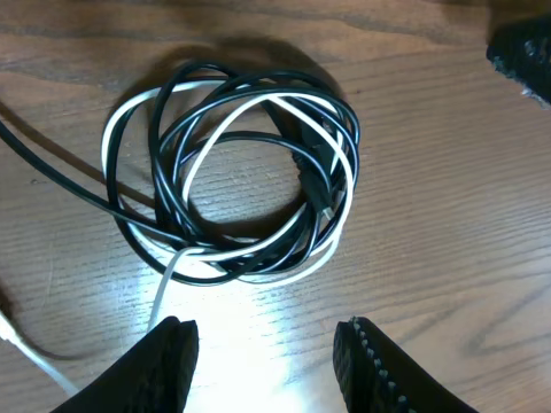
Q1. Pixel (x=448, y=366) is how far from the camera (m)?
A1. 0.30 meters

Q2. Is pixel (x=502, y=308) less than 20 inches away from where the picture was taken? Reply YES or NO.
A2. YES

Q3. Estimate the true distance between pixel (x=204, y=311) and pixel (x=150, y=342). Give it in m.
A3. 0.14 meters

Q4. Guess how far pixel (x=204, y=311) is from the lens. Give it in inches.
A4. 8 inches

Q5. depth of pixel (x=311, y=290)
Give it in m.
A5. 0.23 meters

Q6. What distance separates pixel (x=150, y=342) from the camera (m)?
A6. 0.08 meters

